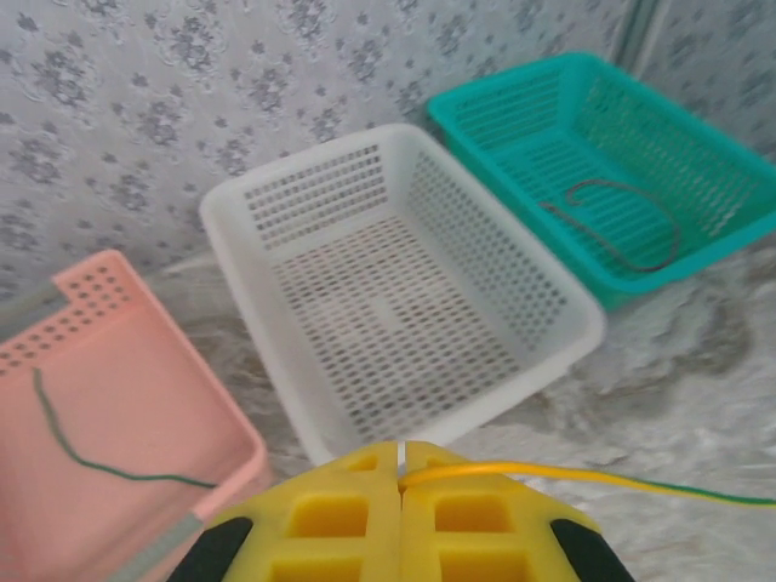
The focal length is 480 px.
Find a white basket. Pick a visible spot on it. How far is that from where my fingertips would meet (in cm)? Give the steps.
Where the fingertips would meet: at (400, 470), depth ~ 9.3 cm
White basket: at (408, 312), depth ~ 51.9 cm
Forward = object depth - fingertip depth = 51.9 - 9.3 = 42.6 cm
Right of the fingertips ~ 1.4 cm
Down from the fingertips ~ -1.3 cm
Total distance = sqrt(forward**2 + right**2 + down**2) = sqrt(42.6**2 + 1.4**2 + (-1.3)**2) = 42.6 cm
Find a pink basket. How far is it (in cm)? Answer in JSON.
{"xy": [141, 405], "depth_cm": 46.5}
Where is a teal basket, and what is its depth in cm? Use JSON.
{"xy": [540, 127], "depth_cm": 69.2}
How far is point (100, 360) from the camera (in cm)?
49.7
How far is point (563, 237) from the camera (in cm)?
44.4
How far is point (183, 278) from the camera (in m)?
0.570
